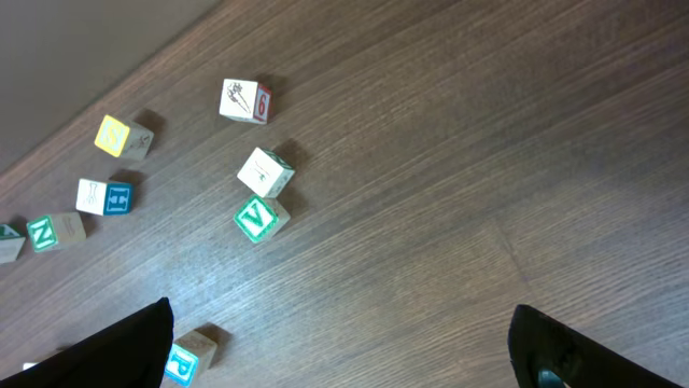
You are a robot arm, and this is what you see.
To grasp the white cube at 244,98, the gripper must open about 4.0 centimeters.
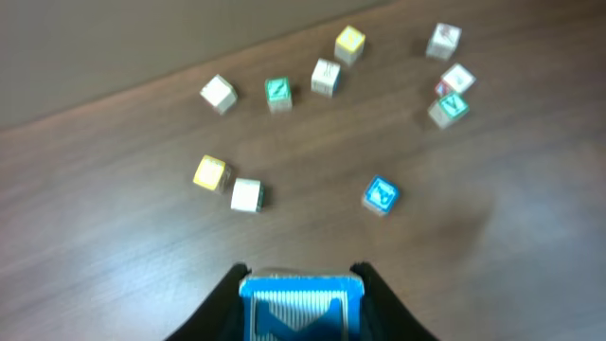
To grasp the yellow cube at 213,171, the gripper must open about 3.6 centimeters.
